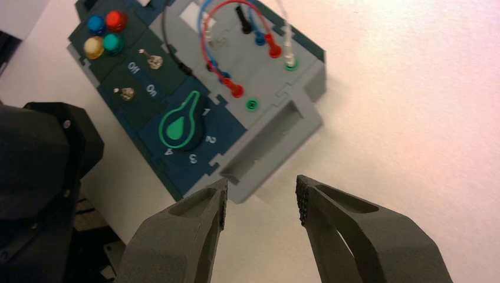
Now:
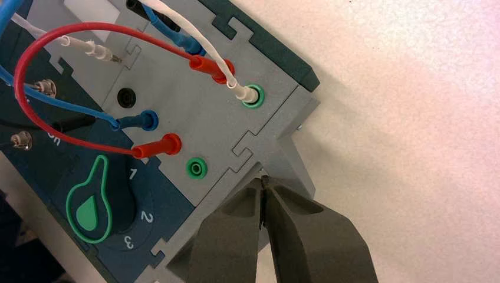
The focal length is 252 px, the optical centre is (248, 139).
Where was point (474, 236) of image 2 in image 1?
[474, 152]
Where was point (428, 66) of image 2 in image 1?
[419, 48]
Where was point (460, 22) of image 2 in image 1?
[432, 23]
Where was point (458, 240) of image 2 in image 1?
[463, 157]
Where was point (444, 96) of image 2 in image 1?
[432, 64]
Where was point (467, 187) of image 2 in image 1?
[461, 119]
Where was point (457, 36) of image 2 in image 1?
[433, 31]
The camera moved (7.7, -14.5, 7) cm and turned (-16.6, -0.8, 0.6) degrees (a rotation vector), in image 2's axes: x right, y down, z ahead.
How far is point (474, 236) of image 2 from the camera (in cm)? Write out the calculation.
Same point in image 1: (474, 152)
Lens distortion: small
Without the rotation = (474, 152) rotated by (16.6, 0.8, -0.6) degrees = (487, 75)
Shift in y = 75 - 236 = -161 px
Pixels from centre = 75 - 139 = -64 px
Depth = (focal length · move down - pixels from centre · move ahead) / shift = (252 · (-14.5) - (-64) · 7) / (-161) = (-3654 - (-448)) / (-161) = -3206 / (-161) = 19.9 cm
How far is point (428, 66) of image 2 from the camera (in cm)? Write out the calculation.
Same point in image 1: (419, 48)
Lens distortion: small
Without the rotation = (419, 48) rotated by (16.6, 0.8, -0.6) degrees = (453, -51)
Shift in y = -51 - 66 = -117 px
Pixels from centre = -51 - 139 = -190 px
Depth = (focal length · move down - pixels from centre · move ahead) / shift = (252 · (-14.5) - (-190) · 7) / (-117) = (-3654 - (-1330)) / (-117) = -2324 / (-117) = 19.9 cm
